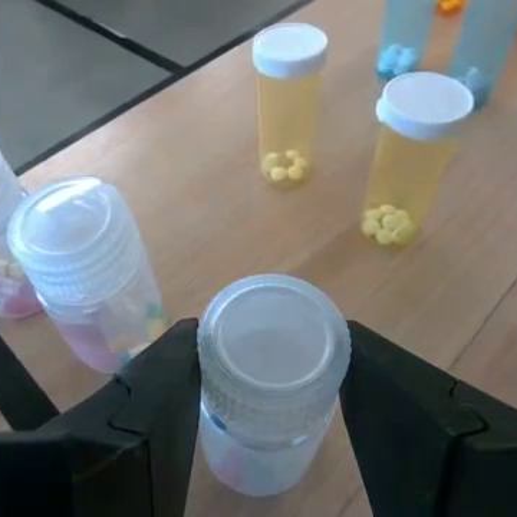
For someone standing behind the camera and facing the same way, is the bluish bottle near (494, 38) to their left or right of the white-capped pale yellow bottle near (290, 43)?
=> right
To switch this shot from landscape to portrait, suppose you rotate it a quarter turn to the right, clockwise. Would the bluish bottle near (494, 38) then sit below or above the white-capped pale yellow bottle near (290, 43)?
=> below
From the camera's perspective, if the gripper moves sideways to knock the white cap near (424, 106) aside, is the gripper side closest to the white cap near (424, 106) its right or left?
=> right
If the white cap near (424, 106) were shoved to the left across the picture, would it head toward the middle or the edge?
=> the middle
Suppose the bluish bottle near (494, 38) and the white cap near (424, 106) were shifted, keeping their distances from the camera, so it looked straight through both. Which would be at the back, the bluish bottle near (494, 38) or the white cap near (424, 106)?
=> the bluish bottle
